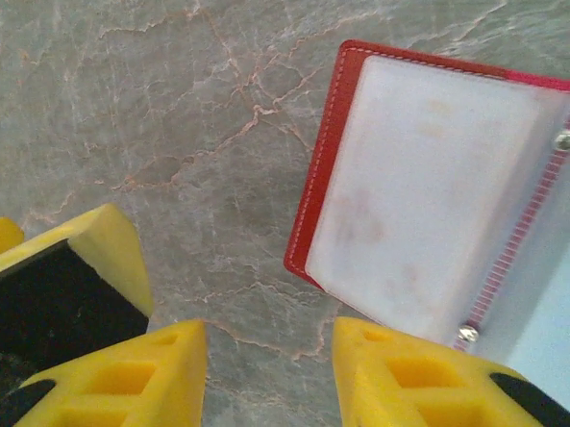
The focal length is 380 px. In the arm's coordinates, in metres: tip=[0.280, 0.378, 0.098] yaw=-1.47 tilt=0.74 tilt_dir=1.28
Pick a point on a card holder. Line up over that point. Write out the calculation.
Card holder: at (432, 190)
Going straight down, the gripper lands at: (384, 256)
Gap right in the picture ~ 0.015 m
Gap up in the picture ~ 0.028 m
Picture right, in the arm's axes = (cos(yaw), sin(yaw)) = (cos(-1.47), sin(-1.47)) = (0.101, -0.995)
Picture up, in the arm's axes = (-sin(yaw), cos(yaw)) = (0.995, 0.101)
Move = gap right * picture right + gap up * picture up = 0.015 * (0.101, -0.995) + 0.028 * (0.995, 0.101) = (0.029, -0.012) m
Target = tip + move = (0.280, 0.378) + (0.029, -0.012) = (0.309, 0.366) m
Length of the move = sqrt(0.029**2 + (-0.012)**2) = 0.031 m
Lined up to begin with (within 0.02 m)? 0.031 >= 0.02, so no
